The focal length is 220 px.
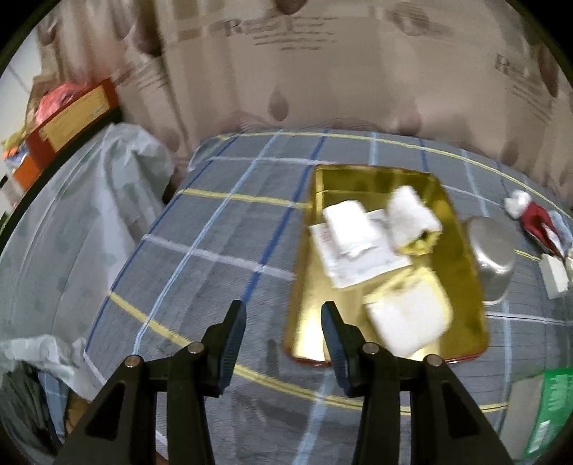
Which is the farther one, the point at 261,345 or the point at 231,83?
the point at 231,83

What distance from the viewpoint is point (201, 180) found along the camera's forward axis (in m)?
0.379

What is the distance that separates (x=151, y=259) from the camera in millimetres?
275

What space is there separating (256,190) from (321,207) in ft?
0.367

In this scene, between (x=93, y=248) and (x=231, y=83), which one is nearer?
(x=231, y=83)

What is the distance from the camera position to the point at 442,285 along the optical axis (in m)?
0.192

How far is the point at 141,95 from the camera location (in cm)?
33.9

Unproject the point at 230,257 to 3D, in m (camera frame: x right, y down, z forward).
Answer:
(-0.063, 0.013, 0.259)

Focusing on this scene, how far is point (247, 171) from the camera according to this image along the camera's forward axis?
1.215 feet

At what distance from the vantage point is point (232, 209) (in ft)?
1.029

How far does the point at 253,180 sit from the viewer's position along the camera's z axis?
0.350 m

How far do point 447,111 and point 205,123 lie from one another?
547 millimetres

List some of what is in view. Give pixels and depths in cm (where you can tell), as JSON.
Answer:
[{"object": "upturned steel bowl", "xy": [492, 258]}, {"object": "white-and-yellow sponge-like block", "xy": [408, 315], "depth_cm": 15.9}, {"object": "white rolled towel", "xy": [412, 215], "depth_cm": 19.4}, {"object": "shiny gold rectangular tray", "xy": [466, 258], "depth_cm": 16.4}]

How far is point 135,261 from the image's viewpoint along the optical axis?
27.8 cm

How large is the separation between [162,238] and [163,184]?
1.873ft

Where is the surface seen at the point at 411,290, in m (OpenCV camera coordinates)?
(0.113, 0.038, 0.166)

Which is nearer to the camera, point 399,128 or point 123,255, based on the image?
point 399,128

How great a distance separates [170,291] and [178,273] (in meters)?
0.027
